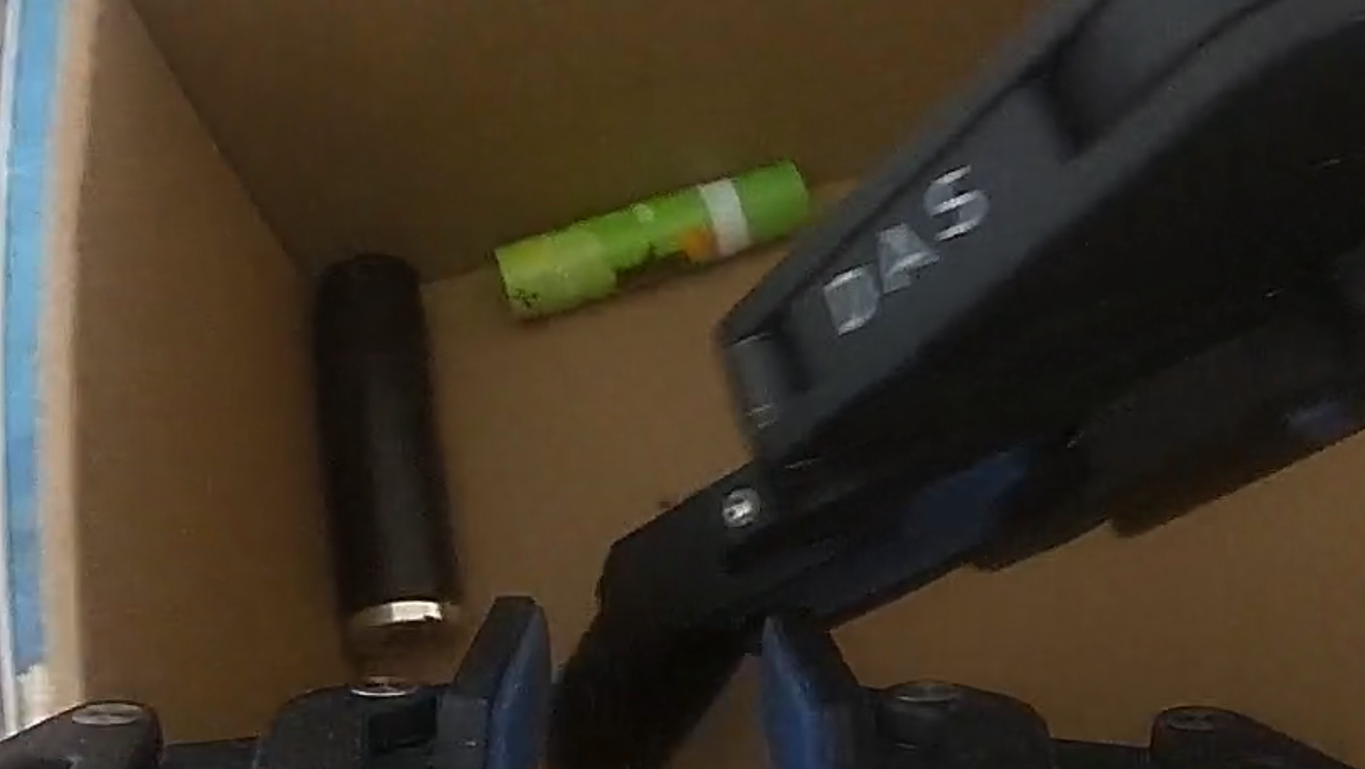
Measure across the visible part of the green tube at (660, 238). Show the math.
Actual span ~ 6.5 cm
Edge pixels: (501, 290), (810, 190)
Apparent span = sqrt((810 - 501)**2 + (290 - 190)**2) = 325 px
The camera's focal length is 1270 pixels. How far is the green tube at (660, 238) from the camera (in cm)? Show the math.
Depth = focal length * actual span / apparent span = 1270 * 6.5 / 325 = 25.4 cm
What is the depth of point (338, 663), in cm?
20.5
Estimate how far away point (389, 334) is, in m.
0.24
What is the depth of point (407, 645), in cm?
21.8
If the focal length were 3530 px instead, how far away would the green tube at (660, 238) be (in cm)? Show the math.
Depth = focal length * actual span / apparent span = 3530 * 6.5 / 325 = 70.6 cm
